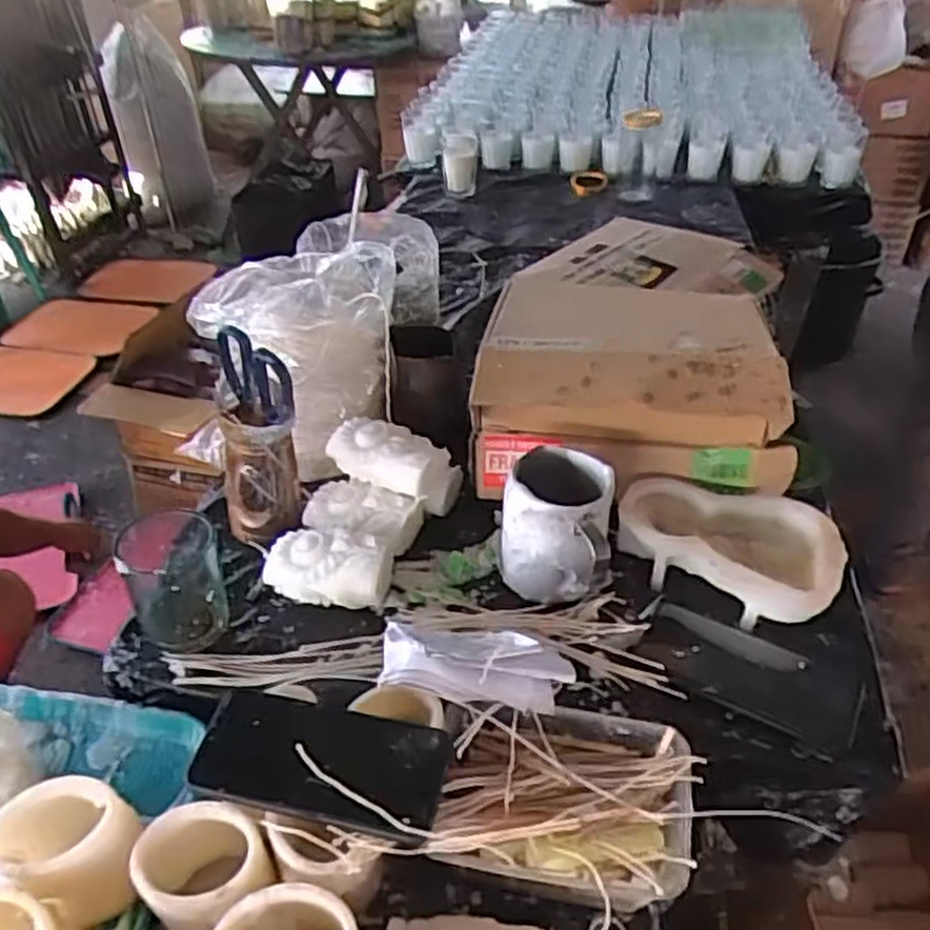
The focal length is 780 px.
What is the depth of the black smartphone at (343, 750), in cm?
50.3
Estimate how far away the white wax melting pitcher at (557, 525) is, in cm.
66.6
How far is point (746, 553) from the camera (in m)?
0.644
